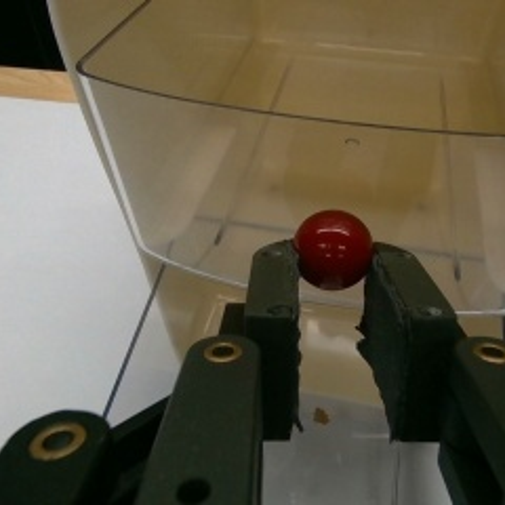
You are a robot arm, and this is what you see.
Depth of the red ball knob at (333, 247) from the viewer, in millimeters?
Roughly 105 mm.

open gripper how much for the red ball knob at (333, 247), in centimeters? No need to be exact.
Roughly 2 cm.

